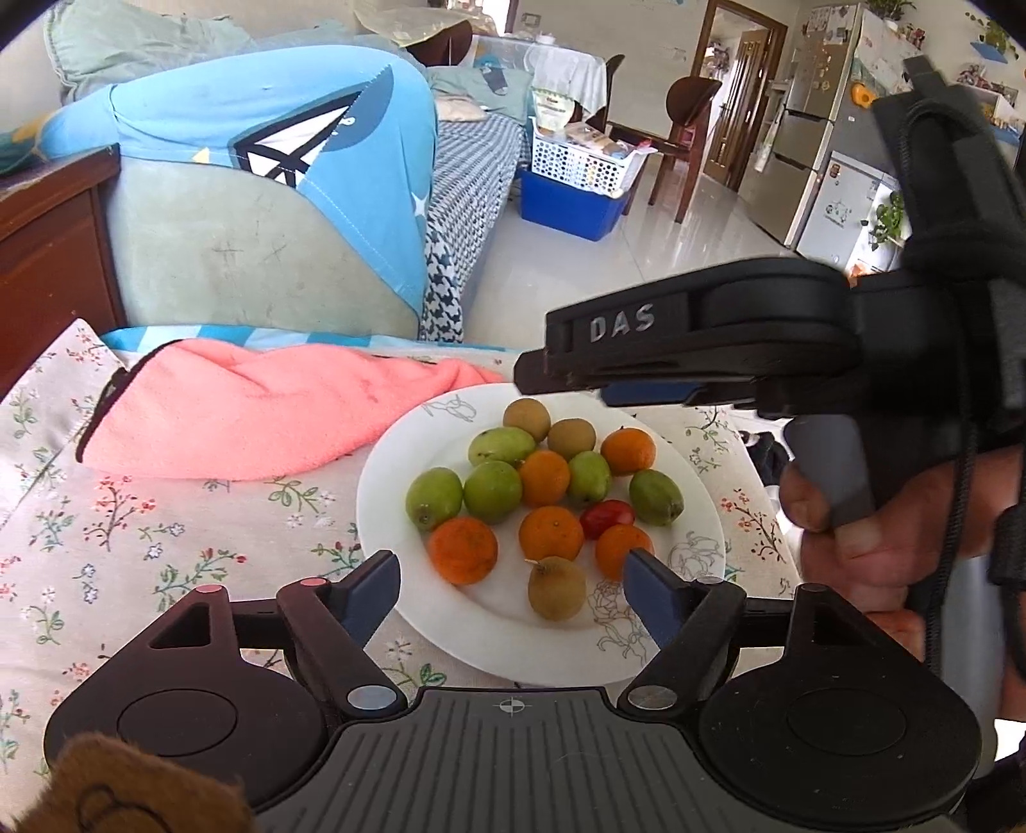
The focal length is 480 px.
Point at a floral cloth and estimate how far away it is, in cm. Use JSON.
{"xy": [243, 539], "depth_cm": 22.0}
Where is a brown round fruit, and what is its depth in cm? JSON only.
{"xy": [557, 588], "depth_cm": 20.5}
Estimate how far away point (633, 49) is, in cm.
315.2
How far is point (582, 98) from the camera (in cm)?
186.5
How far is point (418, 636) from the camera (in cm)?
20.0
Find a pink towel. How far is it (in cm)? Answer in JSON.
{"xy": [208, 409], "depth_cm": 24.9}
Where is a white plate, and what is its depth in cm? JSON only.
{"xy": [486, 623], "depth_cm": 20.4}
